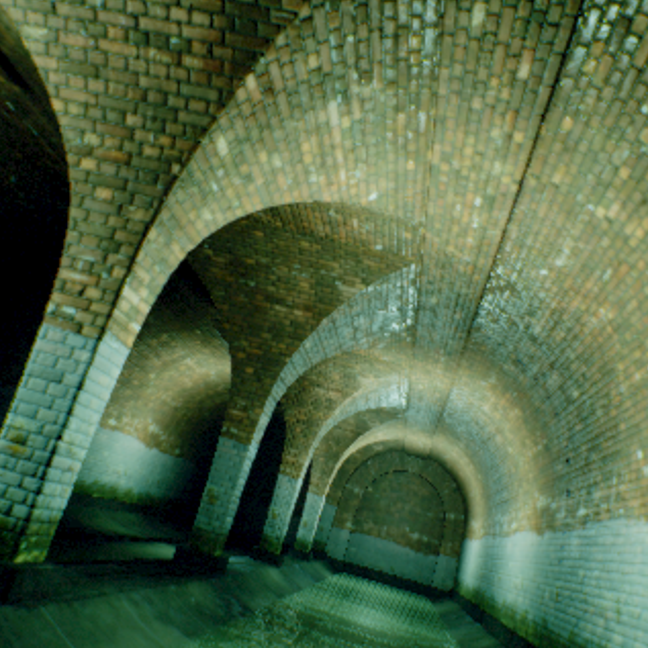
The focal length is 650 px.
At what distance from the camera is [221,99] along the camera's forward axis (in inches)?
184

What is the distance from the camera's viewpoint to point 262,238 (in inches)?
342

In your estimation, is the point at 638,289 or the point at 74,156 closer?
the point at 74,156

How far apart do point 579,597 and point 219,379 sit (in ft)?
43.3

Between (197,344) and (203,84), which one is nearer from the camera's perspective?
(203,84)

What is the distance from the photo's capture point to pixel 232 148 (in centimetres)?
508

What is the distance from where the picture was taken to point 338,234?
8.07m

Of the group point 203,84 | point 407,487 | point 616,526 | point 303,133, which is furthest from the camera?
point 407,487

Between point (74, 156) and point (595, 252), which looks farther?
point (595, 252)

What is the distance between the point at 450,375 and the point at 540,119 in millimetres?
7640

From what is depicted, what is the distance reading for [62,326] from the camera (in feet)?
15.7

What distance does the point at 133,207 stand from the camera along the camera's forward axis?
4920mm

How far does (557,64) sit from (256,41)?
201cm

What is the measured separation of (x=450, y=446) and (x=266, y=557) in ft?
24.4

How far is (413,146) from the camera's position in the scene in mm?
5844

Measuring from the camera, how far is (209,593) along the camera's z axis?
7.75 metres

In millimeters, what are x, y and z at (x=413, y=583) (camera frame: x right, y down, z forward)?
(3193, 9113, 22444)

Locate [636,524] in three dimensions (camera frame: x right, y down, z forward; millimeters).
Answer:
(3014, 1928, 6089)

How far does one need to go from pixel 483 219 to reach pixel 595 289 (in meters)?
1.32

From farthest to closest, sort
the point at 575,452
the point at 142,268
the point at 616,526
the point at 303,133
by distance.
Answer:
the point at 575,452 > the point at 616,526 > the point at 303,133 > the point at 142,268

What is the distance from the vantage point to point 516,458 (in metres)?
12.6

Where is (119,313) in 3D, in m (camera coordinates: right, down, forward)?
(-1.49, -0.07, 4.88)

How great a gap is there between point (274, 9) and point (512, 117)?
6.33ft
